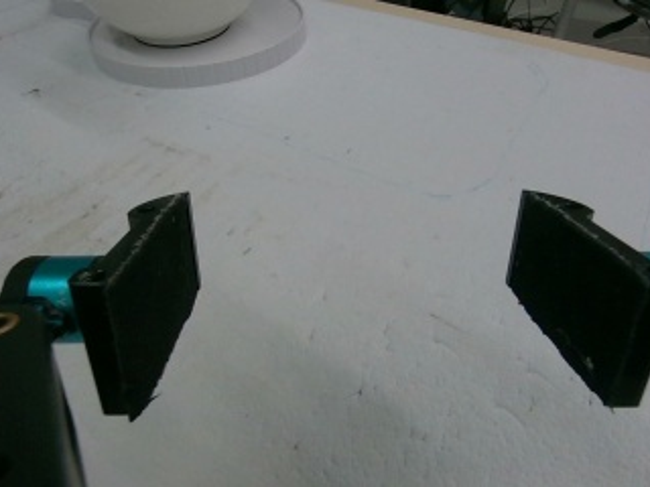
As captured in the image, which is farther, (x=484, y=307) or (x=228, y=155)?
(x=228, y=155)

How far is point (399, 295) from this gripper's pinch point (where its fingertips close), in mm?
71

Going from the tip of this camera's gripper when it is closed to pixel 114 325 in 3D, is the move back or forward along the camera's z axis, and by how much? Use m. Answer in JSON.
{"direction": "back", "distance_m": 0.041}

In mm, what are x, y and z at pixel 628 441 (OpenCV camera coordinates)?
(96, 62, 139)

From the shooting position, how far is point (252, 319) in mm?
171

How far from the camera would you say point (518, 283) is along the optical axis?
0.363 feet

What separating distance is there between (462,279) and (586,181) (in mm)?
98

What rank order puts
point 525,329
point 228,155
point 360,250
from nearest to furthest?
1. point 525,329
2. point 360,250
3. point 228,155

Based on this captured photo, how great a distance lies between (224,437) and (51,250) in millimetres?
121

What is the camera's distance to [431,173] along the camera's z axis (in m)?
0.23

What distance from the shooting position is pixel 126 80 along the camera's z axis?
0.30 meters

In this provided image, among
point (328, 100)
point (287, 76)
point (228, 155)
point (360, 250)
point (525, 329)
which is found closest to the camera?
point (525, 329)

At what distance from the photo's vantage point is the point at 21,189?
225 mm

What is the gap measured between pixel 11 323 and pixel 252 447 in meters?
0.09

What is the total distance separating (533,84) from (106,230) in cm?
27.5

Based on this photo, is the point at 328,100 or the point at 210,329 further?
the point at 328,100

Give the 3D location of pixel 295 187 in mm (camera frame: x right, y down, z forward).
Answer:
(-15, -28, 224)

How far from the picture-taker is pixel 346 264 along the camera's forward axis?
7.44 inches

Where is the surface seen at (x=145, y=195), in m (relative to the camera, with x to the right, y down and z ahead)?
(-0.091, -0.024, 0.221)

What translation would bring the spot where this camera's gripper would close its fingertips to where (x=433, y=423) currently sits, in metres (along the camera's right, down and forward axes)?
(0.028, 0.052, 0.031)

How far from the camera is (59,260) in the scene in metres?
0.08

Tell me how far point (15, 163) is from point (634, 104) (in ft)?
1.21

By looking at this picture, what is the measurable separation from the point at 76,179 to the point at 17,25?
0.26 metres

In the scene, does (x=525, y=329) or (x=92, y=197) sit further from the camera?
(x=92, y=197)

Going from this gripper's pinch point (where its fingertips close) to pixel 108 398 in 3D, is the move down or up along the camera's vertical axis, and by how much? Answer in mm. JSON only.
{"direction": "down", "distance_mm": 20}

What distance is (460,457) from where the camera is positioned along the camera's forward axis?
136mm

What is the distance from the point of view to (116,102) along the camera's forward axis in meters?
0.28
